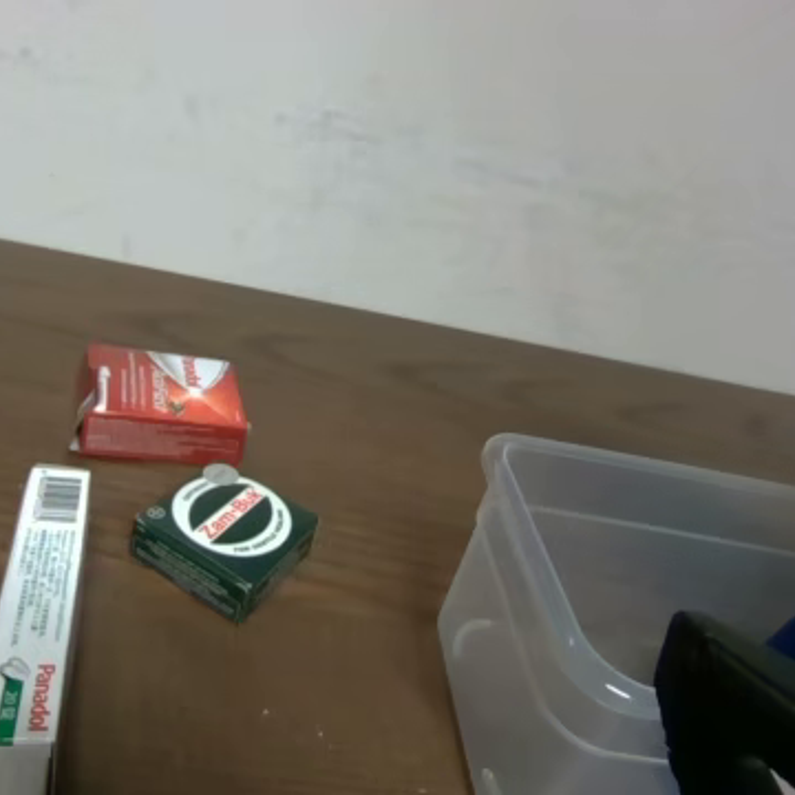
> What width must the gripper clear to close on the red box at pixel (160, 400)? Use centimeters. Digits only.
8.8
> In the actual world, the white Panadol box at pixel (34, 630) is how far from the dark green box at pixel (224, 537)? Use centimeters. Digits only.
10.7
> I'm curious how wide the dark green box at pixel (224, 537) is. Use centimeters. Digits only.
6.4
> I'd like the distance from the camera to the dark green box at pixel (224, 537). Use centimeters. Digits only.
31.9
